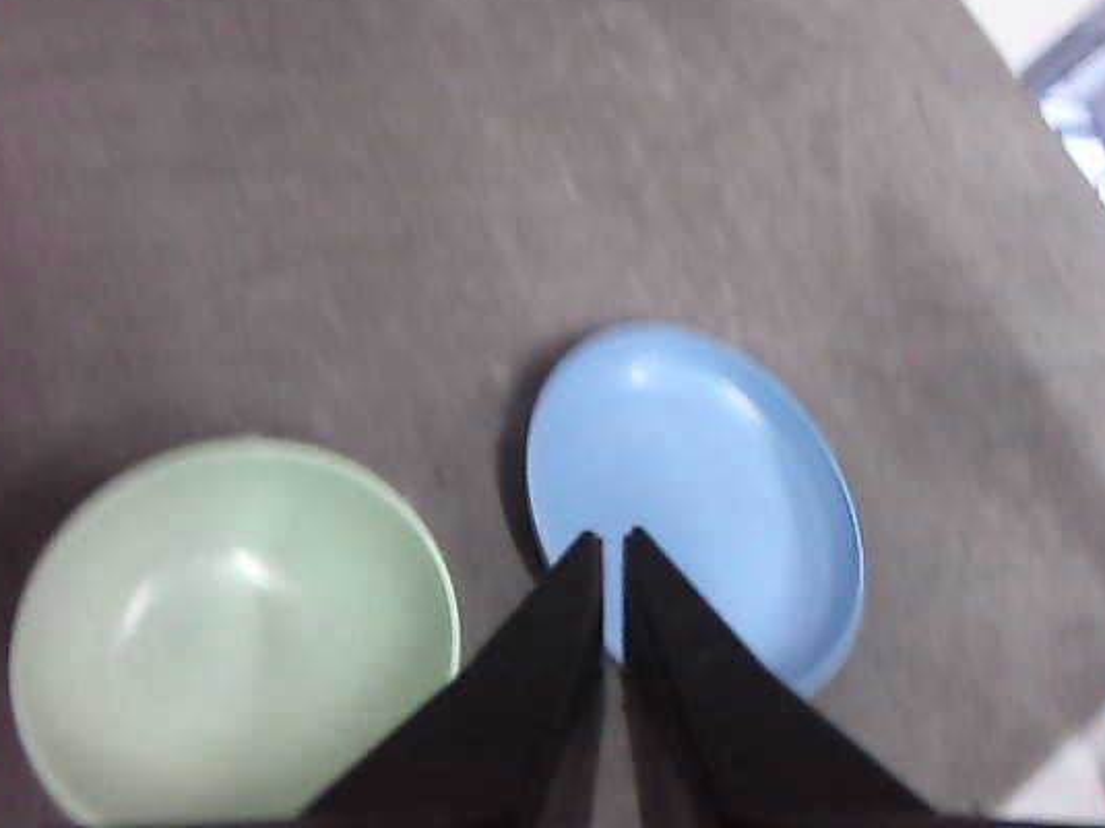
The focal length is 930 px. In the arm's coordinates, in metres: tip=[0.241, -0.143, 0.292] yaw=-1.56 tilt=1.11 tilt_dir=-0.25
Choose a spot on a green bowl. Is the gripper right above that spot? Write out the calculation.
Green bowl: at (238, 616)
Going straight down, the gripper lands: below the picture
Error right in the picture ≈ -0.021 m
Error up in the picture ≈ 0.088 m
Picture right, in the arm's axes = (cos(yaw), sin(yaw)) = (cos(-1.56), sin(-1.56)) = (0.011, -1.000)
Picture up, in the arm's axes = (-sin(yaw), cos(yaw)) = (1.000, 0.011)
Move = error right × picture right + error up × picture up = -0.021 × (0.011, -1.000) + 0.088 × (1.000, 0.011) = (0.088, 0.022) m
Goal = tip + move = (0.241, -0.143) + (0.088, 0.022) = (0.329, -0.121) m
Distance to move = √(0.088² + 0.022²) = 0.091 m
Lined up (within 0.02 m)? 0.091 ≥ 0.02, so no
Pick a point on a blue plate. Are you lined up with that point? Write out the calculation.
Blue plate: at (666, 434)
Going straight down, the gripper lands: below the picture
Error right in the picture ≈ 0.167 m
Error up in the picture ≈ 0.223 m
Picture right, in the arm's axes = (cos(yaw), sin(yaw)) = (cos(-1.56), sin(-1.56)) = (0.011, -1.000)
Picture up, in the arm's axes = (-sin(yaw), cos(yaw)) = (1.000, 0.011)
Move = error right × picture right + error up × picture up = 0.167 × (0.011, -1.000) + 0.223 × (1.000, 0.011) = (0.225, -0.165) m
Goal = tip + move = (0.241, -0.143) + (0.225, -0.165) = (0.466, -0.308) m
Distance to move = √(0.225² + (-0.165)²) = 0.279 m
Lined up (within 0.02 m)? 0.279 ≥ 0.02, so no
